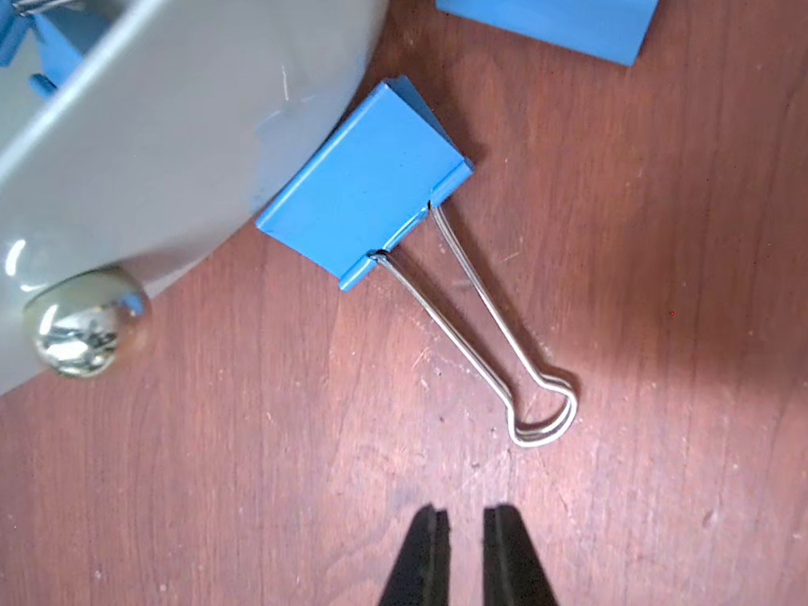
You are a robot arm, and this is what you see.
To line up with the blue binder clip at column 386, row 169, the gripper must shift left.
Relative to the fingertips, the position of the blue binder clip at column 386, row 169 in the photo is higher.
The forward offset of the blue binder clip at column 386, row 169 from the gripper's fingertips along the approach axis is 0.069 m.
